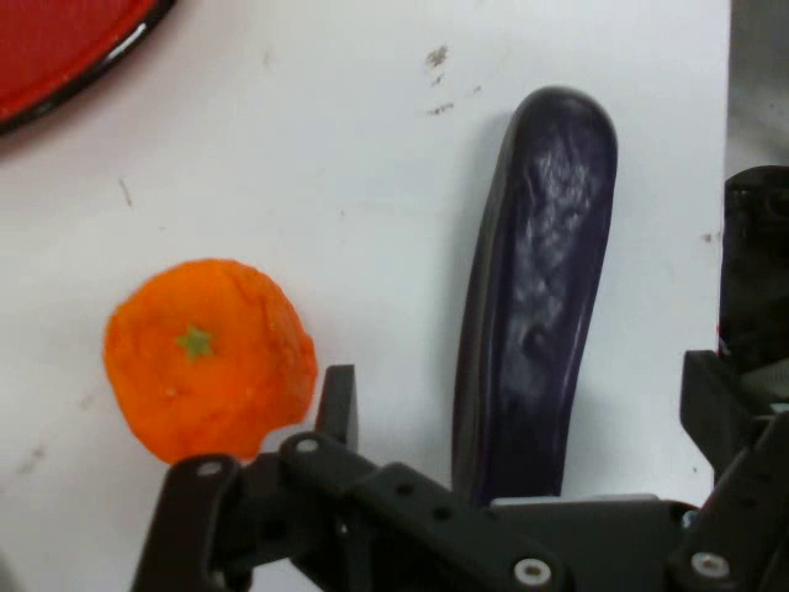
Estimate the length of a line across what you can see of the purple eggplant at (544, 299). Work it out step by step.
Physical size: about 4.1 cm
Edge pixels: (468, 285), (592, 308)
Apparent size = sqrt((592 - 468)^2 + (308 - 285)^2) = 126 px
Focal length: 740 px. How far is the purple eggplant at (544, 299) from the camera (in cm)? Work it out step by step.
Depth = focal length * physical size / apparent size = 740 * 4.1 / 126 = 24.1 cm
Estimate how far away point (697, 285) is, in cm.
26.0
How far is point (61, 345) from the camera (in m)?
0.250
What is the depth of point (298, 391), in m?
0.221
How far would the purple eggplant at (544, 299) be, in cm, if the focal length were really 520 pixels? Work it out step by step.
Depth = focal length * physical size / apparent size = 520 * 4.1 / 126 = 16.9 cm
